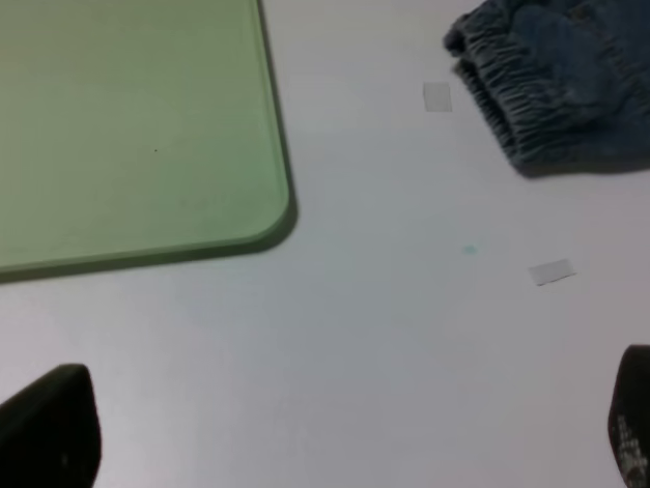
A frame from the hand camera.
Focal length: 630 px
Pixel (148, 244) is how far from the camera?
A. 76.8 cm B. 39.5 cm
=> B. 39.5 cm
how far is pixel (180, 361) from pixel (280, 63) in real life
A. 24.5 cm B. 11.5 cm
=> A. 24.5 cm
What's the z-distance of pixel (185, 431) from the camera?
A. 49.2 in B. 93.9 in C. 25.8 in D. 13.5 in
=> D. 13.5 in
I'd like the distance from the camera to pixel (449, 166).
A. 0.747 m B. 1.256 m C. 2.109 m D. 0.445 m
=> D. 0.445 m
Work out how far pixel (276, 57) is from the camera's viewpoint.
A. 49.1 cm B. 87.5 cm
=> A. 49.1 cm
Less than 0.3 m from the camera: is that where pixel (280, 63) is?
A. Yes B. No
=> B. No
